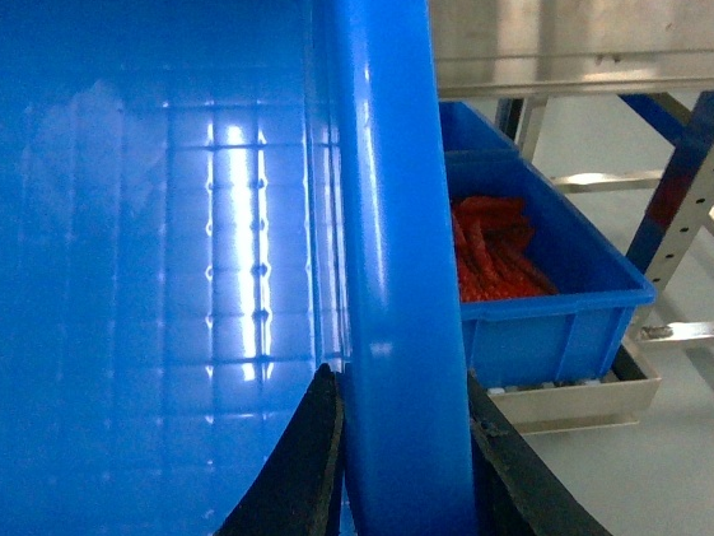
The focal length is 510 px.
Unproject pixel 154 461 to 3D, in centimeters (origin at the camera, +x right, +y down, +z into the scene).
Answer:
(-8.6, 8.3, 21.5)

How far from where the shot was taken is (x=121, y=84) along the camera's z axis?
0.24 m

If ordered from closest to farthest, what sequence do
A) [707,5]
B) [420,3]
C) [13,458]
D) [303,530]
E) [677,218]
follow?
[303,530] < [420,3] < [13,458] < [707,5] < [677,218]

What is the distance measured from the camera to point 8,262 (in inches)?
8.85

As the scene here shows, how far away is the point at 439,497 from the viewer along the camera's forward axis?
69 millimetres

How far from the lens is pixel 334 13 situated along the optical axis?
0.280 feet

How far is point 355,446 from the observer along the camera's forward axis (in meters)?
0.07

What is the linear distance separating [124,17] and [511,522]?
0.27 metres

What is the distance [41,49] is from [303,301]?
0.577ft

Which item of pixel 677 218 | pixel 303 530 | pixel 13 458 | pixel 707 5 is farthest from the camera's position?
pixel 677 218

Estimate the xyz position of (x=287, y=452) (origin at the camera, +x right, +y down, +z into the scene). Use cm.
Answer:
(-1.0, 2.6, 7.3)

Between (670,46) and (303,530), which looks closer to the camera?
(303,530)

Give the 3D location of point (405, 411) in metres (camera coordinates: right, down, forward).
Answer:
(0.007, 0.020, 0.070)

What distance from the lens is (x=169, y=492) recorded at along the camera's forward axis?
210mm

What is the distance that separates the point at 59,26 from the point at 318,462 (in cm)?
26.2

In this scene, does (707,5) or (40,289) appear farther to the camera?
(707,5)

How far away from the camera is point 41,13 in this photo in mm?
241

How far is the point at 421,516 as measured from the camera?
0.07 metres

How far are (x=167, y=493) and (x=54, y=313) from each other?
0.09 metres

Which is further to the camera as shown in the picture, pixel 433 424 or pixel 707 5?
pixel 707 5

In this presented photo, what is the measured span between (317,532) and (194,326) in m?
0.18

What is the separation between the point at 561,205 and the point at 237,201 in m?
0.75

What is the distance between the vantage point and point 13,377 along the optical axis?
216 mm
